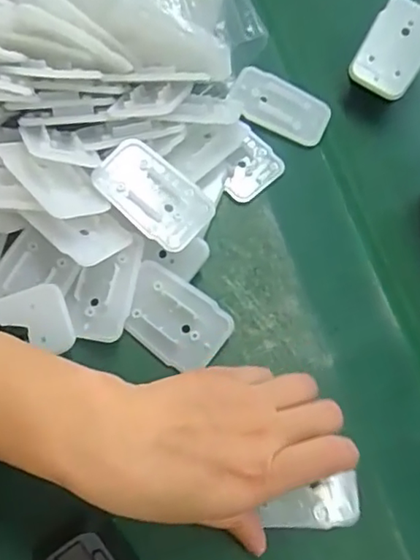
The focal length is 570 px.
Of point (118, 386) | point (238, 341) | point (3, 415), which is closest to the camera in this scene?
point (3, 415)

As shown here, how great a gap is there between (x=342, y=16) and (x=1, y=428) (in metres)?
0.44

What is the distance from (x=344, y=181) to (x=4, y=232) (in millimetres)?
227

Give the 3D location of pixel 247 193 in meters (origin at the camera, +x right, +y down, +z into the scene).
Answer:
(0.025, -0.056, 0.382)

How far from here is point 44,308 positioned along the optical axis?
32.6 cm

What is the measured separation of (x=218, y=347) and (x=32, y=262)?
120 millimetres

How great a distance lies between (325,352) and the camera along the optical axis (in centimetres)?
34.5

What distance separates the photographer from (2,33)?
0.35 m

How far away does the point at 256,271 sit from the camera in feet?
1.19

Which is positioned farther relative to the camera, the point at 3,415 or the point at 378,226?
the point at 378,226

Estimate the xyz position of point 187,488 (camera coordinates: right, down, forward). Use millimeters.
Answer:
(-10, 90, 241)

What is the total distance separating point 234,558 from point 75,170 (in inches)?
9.25

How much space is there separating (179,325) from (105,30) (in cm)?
17.9

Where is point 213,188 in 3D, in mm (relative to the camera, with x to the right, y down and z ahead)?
(2, -59, 381)

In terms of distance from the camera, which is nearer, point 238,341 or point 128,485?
point 128,485

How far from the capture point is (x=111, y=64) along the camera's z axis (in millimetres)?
355

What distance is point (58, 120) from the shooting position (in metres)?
0.36

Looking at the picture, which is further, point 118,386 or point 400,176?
point 400,176

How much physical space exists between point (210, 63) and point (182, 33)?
0.101 ft

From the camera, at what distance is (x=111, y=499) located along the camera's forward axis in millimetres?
242

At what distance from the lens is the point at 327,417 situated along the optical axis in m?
0.28

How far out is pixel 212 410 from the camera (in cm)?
25.9

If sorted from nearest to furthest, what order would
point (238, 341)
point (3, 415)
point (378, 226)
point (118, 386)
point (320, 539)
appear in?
point (3, 415)
point (118, 386)
point (320, 539)
point (238, 341)
point (378, 226)
